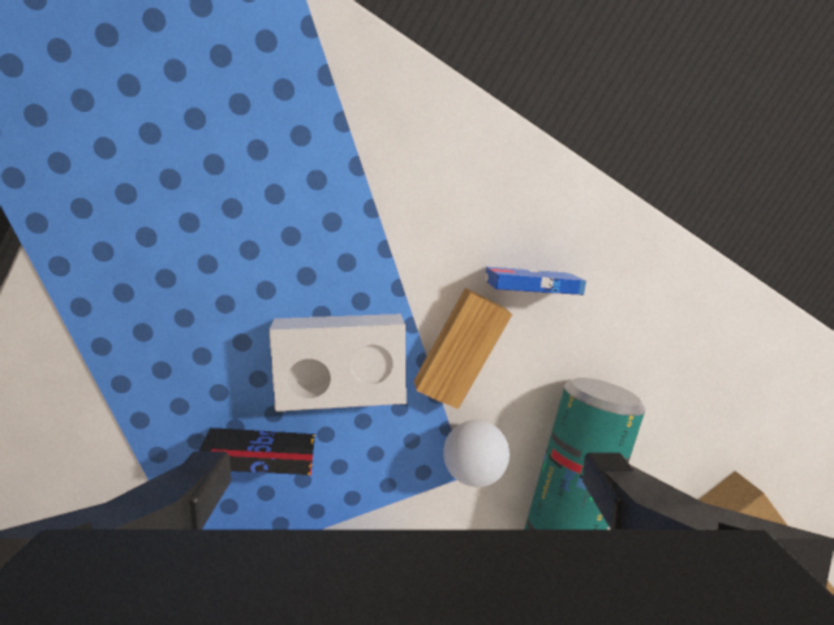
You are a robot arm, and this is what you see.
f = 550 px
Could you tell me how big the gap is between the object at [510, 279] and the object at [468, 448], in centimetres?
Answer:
9.1
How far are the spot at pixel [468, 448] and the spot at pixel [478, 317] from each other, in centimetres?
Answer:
8.4
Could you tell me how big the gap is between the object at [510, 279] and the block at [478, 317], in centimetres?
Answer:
1.0
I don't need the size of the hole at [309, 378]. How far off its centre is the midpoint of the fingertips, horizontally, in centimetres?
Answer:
6.4
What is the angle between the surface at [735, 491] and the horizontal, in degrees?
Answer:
90
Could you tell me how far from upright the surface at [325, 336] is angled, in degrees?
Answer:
90
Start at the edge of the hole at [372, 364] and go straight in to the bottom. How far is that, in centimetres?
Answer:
0.4
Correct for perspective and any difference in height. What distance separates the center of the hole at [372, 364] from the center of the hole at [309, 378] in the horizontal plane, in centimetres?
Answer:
3.9
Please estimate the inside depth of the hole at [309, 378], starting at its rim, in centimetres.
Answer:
1.8
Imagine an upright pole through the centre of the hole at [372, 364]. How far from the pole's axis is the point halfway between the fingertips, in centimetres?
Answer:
4.5
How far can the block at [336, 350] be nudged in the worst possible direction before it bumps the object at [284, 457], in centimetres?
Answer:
2.6
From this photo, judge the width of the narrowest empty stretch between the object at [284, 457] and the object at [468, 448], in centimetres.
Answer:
8.5
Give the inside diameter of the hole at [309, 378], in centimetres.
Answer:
2.6
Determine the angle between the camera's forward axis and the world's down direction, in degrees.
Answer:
17
